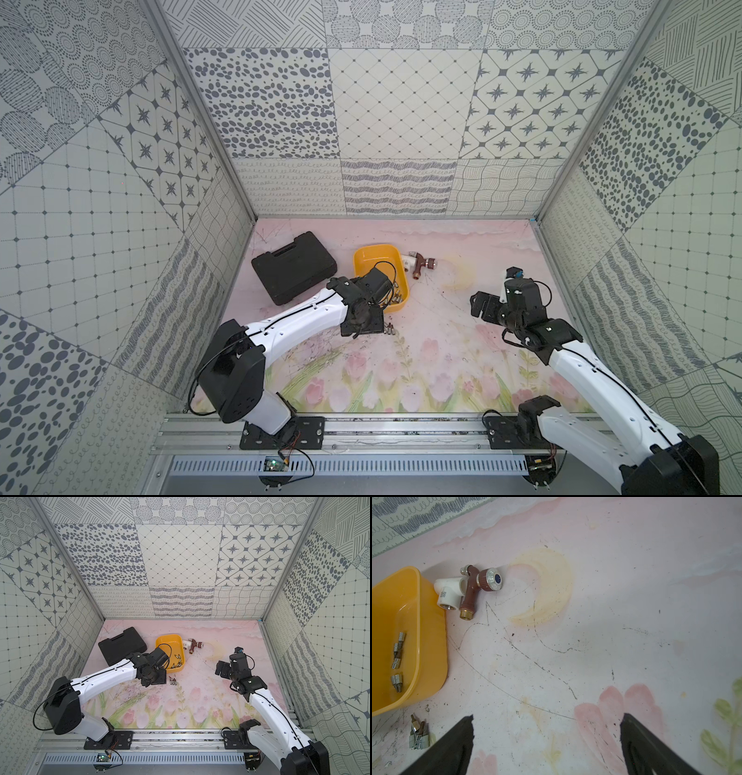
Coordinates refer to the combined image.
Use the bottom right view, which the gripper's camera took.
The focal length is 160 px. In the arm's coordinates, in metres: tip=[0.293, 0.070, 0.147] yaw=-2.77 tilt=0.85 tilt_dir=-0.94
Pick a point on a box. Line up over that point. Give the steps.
Box: pixel (432, 633)
Where the gripper would land: (572, 707)
Offset right in the image ~ -0.233 m
Offset up in the image ~ 0.107 m
Image right, in the arm's axes = (cos(yaw), sin(yaw)) = (cos(-2.77), sin(-2.77)) = (-0.932, -0.363)
Image up, in the arm's axes = (-sin(yaw), cos(yaw)) = (0.363, -0.932)
Move = offset right * image right + offset up * image up = -0.233 * (-0.932, -0.363) + 0.107 * (0.363, -0.932) = (0.256, -0.015) m
Goal = tip + move = (0.293, 0.070) + (0.256, -0.015) = (0.549, 0.055) m
Length of the move = sqrt(0.256**2 + (-0.015)**2) = 0.256 m
Lined up before the move (within 0.02 m)? 0.256 >= 0.02, so no
